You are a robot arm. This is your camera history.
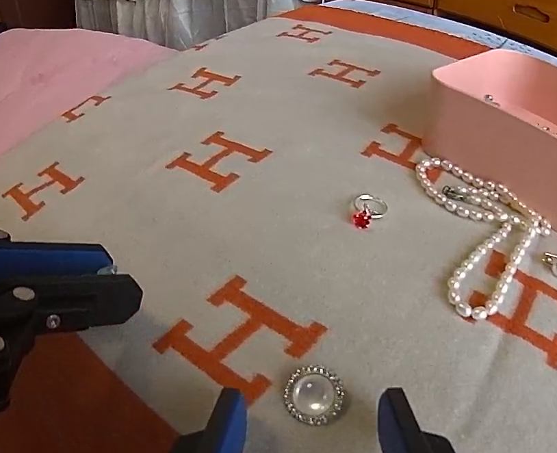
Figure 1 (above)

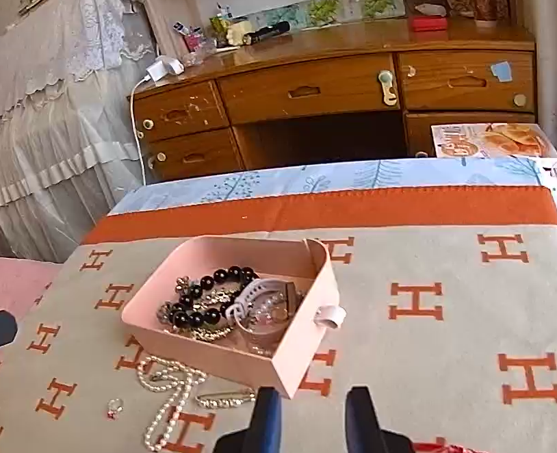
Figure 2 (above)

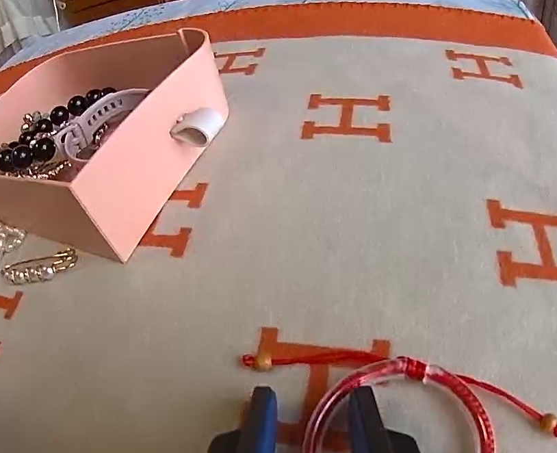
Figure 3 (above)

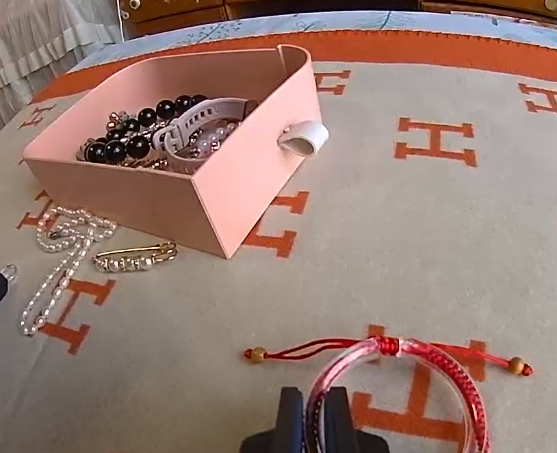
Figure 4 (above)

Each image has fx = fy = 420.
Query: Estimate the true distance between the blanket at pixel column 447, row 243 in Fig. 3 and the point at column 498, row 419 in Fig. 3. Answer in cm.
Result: 7.2
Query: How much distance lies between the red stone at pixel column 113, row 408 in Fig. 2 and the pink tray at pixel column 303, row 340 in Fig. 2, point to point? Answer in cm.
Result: 18.9
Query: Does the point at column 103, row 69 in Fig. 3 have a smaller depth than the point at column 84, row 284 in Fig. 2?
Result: yes
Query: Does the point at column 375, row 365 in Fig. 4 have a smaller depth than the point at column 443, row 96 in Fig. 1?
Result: yes
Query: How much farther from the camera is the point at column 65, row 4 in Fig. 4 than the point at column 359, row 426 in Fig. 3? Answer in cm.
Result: 95.1
